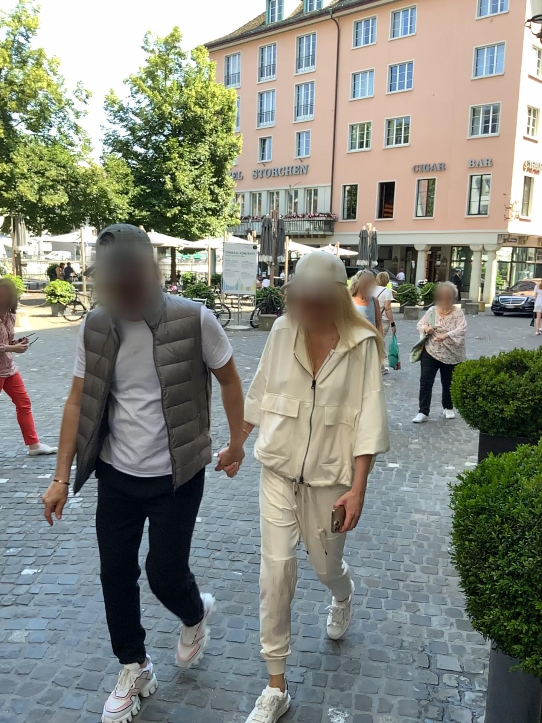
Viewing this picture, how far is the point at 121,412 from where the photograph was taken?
2.08 meters

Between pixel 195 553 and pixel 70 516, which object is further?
pixel 70 516

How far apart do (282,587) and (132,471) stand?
0.68 meters

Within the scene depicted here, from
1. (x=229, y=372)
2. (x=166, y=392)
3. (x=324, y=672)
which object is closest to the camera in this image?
(x=166, y=392)

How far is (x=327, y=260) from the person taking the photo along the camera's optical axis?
79.6 inches

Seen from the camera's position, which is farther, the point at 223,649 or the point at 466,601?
the point at 223,649

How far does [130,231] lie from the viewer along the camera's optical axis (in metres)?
1.83

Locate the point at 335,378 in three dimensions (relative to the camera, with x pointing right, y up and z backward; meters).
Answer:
(0.22, -0.07, -2.12)

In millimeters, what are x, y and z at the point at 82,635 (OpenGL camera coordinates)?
(-840, -1218, -2668)

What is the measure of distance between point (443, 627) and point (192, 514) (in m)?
1.39

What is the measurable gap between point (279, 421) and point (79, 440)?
27.8 inches

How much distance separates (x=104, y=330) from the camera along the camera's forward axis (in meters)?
2.04

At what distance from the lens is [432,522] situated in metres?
3.92

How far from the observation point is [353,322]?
2148mm

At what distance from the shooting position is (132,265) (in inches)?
72.1

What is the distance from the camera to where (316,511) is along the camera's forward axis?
86.3 inches

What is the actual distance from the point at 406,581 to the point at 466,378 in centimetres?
148

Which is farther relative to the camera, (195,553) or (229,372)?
(195,553)

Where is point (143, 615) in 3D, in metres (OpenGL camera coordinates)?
(-0.59, -1.18, -2.77)

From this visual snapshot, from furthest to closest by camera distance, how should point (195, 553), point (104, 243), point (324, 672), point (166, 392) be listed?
1. point (195, 553)
2. point (324, 672)
3. point (166, 392)
4. point (104, 243)

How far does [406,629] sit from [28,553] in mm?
2123

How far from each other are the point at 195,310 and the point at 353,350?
0.57m

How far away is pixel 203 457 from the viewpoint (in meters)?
2.11
